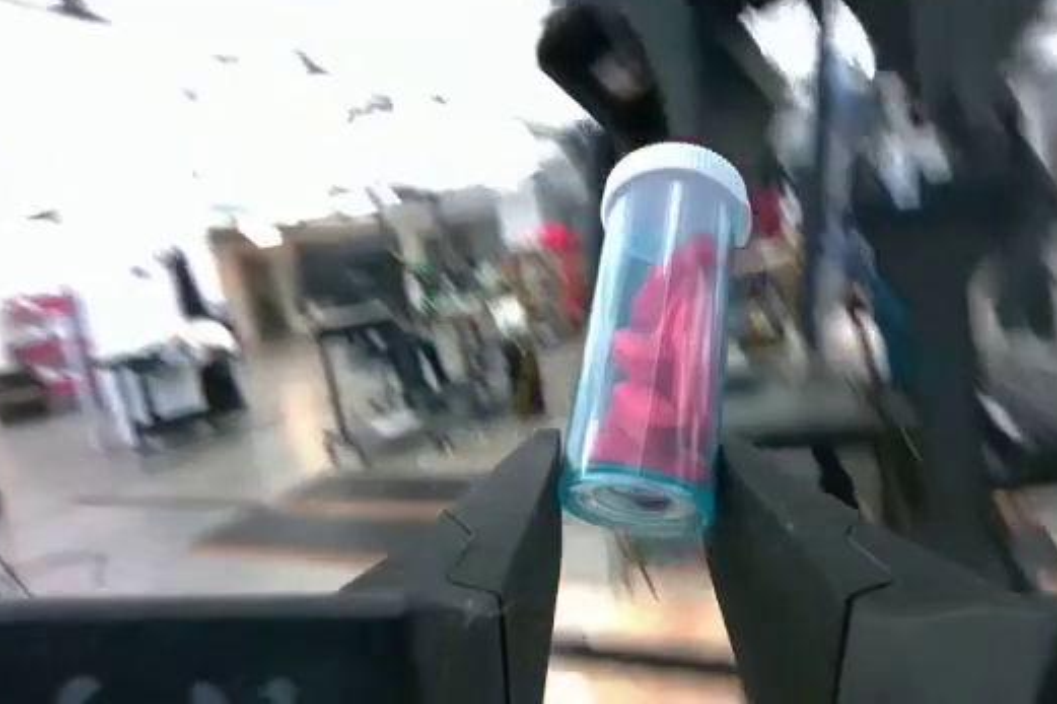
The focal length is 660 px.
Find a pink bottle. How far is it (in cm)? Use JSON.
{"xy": [658, 370], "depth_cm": 9.6}
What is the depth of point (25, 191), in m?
4.186
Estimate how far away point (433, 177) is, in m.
4.677
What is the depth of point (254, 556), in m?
3.062
